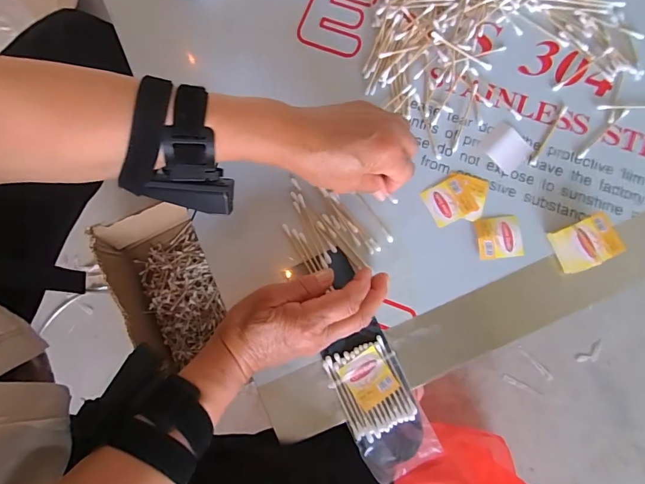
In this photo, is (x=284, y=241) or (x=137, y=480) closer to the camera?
(x=137, y=480)

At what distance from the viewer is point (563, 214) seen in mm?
394

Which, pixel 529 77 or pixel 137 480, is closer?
pixel 137 480

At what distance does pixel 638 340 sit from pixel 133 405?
3.027 ft

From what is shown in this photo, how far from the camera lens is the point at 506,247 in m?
0.39

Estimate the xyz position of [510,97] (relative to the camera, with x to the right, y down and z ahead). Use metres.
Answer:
(0.192, -0.149, 0.414)

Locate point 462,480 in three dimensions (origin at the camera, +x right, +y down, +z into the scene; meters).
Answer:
(0.189, 0.324, 0.551)

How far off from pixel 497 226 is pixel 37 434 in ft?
1.37

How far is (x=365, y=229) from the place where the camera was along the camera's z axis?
38.6 centimetres

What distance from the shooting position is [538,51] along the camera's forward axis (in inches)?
16.61

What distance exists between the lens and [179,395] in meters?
0.29

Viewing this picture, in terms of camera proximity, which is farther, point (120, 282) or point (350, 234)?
point (120, 282)

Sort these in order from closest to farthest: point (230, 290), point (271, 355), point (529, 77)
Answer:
1. point (271, 355)
2. point (230, 290)
3. point (529, 77)

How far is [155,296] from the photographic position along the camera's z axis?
2.519 ft

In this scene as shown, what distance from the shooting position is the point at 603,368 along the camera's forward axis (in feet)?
2.61

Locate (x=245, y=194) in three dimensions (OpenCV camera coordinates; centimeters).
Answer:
(-7.6, -4.7, 39.1)

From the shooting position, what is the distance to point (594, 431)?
79.5 cm

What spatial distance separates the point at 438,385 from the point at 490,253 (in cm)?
52.3

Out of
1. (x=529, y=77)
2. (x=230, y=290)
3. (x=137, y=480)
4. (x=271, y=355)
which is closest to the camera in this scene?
(x=137, y=480)

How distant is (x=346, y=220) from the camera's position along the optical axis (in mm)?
388

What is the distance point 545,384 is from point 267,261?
0.69m

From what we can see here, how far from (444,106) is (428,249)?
0.15 meters

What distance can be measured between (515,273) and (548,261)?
0.110ft
